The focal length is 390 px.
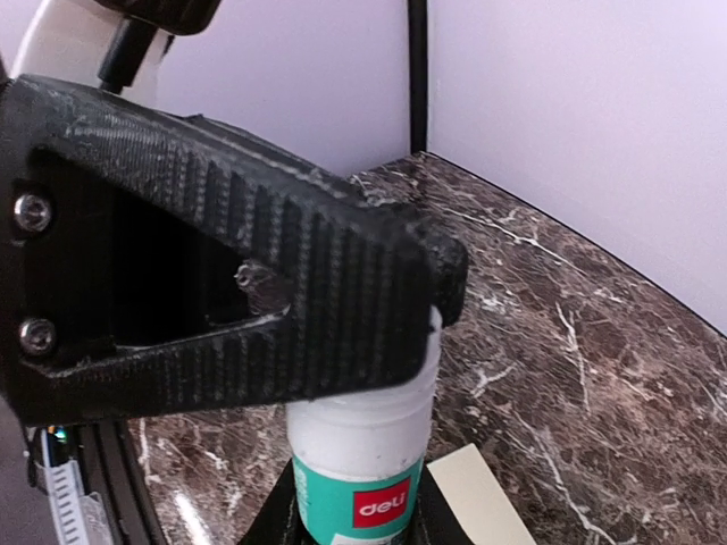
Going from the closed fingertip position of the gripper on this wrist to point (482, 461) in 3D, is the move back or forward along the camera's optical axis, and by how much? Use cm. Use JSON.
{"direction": "forward", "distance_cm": 23.5}

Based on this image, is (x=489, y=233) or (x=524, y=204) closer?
(x=489, y=233)

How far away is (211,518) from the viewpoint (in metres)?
0.30

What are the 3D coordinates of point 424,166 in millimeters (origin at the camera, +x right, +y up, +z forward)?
(146, 219, 770)

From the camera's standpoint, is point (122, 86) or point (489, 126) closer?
point (122, 86)

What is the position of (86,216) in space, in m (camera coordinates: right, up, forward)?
(-0.047, 0.010, 0.057)

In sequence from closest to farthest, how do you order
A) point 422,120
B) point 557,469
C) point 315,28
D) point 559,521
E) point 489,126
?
point 559,521 → point 557,469 → point 315,28 → point 489,126 → point 422,120

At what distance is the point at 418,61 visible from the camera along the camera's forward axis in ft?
2.38

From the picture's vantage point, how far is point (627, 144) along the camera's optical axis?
1.511 feet

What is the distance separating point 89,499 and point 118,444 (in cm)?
7.5

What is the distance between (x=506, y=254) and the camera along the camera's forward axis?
1.806 feet

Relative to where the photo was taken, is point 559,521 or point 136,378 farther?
point 559,521

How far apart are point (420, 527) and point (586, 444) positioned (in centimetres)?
37.0

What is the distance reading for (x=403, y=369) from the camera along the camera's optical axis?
4.3cm

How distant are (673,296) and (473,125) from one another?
0.49 m

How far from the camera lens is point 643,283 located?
48.2 cm

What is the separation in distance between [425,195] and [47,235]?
0.67 m

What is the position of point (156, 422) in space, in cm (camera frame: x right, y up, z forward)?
(-22.1, -16.8, 37.8)

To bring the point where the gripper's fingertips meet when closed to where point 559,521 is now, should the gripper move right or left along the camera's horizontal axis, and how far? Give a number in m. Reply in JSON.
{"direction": "right", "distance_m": 0.189}

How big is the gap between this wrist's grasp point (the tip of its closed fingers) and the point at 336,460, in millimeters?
45

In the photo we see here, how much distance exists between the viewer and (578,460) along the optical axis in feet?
1.03

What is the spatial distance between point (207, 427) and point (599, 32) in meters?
0.73

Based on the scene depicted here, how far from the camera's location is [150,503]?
30.8cm

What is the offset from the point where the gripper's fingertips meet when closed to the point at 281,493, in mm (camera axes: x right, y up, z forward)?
(-16, 5, -21)

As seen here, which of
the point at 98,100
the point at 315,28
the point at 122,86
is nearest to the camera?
the point at 98,100

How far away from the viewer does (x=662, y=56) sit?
350mm

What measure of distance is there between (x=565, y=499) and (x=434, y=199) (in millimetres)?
519
